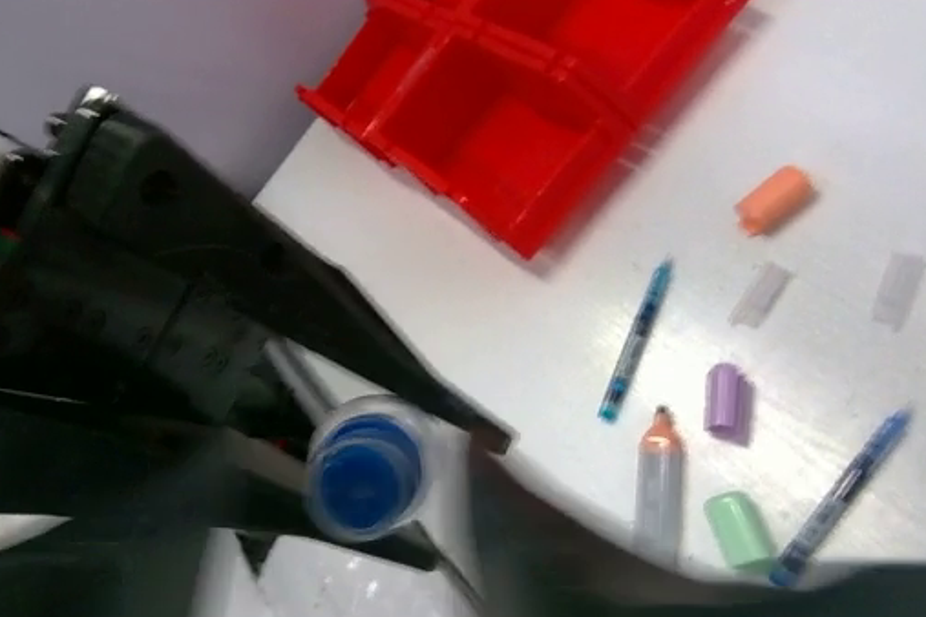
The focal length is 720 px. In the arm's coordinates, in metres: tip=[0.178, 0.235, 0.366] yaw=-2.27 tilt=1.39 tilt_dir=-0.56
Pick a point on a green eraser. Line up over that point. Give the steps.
Green eraser: pixel (736, 521)
Where the gripper would land: (742, 610)
Offset right in the image ≈ 0.010 m
Offset up in the image ≈ 0.046 m
Image right, in the arm's axes = (cos(yaw), sin(yaw)) = (cos(-2.27), sin(-2.27)) = (-0.644, -0.765)
Image up, in the arm's axes = (-sin(yaw), cos(yaw)) = (0.765, -0.644)
Move = offset right × image right + offset up × image up = 0.010 × (-0.644, -0.765) + 0.046 × (0.765, -0.644) = (0.029, -0.037) m
New position = tip + move = (0.178, 0.235) + (0.029, -0.037) = (0.207, 0.198) m
Distance to move = √(0.029² + (-0.037)²) = 0.047 m
Lined up before the move (within 0.02 m)? 0.047 ≥ 0.02, so no
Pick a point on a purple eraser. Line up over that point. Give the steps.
Purple eraser: pixel (727, 389)
Where the gripper would land: (742, 610)
Offset right in the image ≈ 0.022 m (measured parallel to the ground, though from here the point appears left of the landing spot)
Offset up in the image ≈ 0.122 m
Image right, in the arm's axes = (cos(yaw), sin(yaw)) = (cos(-2.27), sin(-2.27)) = (-0.644, -0.765)
Image up, in the arm's axes = (-sin(yaw), cos(yaw)) = (0.765, -0.644)
Move = offset right × image right + offset up × image up = 0.022 × (-0.644, -0.765) + 0.122 × (0.765, -0.644) = (0.079, -0.095) m
New position = tip + move = (0.178, 0.235) + (0.079, -0.095) = (0.257, 0.140) m
Distance to move = √(0.079² + (-0.095)²) = 0.124 m
Lined up before the move (within 0.02 m)? 0.124 ≥ 0.02, so no
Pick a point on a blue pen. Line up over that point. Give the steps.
Blue pen: pixel (641, 325)
Where the gripper would land: (742, 610)
Offset right in the image ≈ -0.022 m
Offset up in the image ≈ 0.184 m
Image right, in the arm's axes = (cos(yaw), sin(yaw)) = (cos(-2.27), sin(-2.27)) = (-0.644, -0.765)
Image up, in the arm's axes = (-sin(yaw), cos(yaw)) = (0.765, -0.644)
Move = offset right × image right + offset up × image up = -0.022 × (-0.644, -0.765) + 0.184 × (0.765, -0.644) = (0.155, -0.102) m
New position = tip + move = (0.178, 0.235) + (0.155, -0.102) = (0.333, 0.133) m
Distance to move = √(0.155² + (-0.102)²) = 0.186 m
Lined up before the move (within 0.02 m)? 0.186 ≥ 0.02, so no
